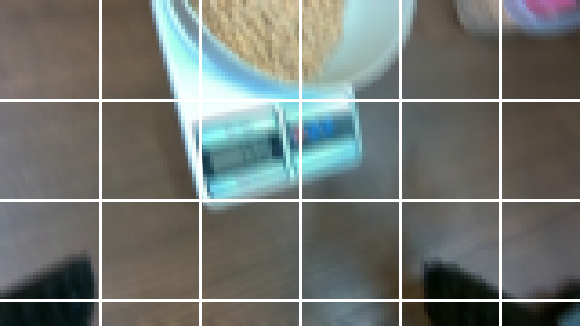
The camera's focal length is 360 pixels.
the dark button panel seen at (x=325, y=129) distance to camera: 30 cm.
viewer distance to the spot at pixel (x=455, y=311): 9 cm.
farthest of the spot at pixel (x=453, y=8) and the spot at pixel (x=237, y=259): The spot at pixel (x=453, y=8).
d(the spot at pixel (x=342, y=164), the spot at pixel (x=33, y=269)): 24 cm.
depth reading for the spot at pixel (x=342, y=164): 32 cm.
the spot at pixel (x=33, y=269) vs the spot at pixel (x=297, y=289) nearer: The spot at pixel (x=33, y=269).
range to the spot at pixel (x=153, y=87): 26 cm.
